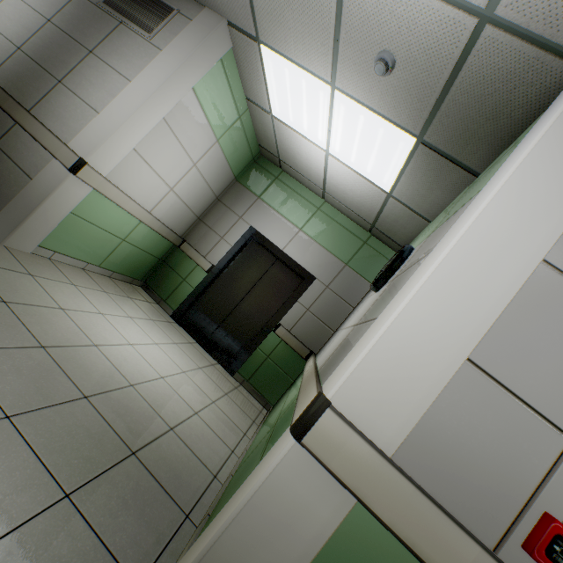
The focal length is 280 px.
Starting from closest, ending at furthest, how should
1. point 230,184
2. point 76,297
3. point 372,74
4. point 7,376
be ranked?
point 7,376, point 372,74, point 76,297, point 230,184

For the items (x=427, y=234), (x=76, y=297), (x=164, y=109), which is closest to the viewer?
(x=427, y=234)

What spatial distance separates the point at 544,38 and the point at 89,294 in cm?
429

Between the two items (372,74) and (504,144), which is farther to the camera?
(372,74)

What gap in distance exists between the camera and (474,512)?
966mm

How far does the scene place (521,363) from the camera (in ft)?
3.42

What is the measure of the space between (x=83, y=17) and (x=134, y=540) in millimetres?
5037

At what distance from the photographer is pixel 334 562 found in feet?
3.21

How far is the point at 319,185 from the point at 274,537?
4472 millimetres

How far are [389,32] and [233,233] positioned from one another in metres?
3.58

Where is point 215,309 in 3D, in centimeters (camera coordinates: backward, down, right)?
(-492, 48, -115)

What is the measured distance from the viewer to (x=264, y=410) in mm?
4293

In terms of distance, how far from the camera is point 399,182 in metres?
3.21

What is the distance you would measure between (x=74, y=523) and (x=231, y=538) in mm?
777

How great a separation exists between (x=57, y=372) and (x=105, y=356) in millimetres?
553

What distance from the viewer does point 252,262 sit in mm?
5023

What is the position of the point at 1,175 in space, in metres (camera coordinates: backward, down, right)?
(-2.96, -1.12, -2.95)

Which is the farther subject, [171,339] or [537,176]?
[171,339]

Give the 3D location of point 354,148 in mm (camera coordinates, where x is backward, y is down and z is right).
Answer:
(-3289, -1557, 848)

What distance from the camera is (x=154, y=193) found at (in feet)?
12.8

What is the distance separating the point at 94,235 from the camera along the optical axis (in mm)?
3582

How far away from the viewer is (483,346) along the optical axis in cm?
107

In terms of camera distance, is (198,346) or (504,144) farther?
(198,346)
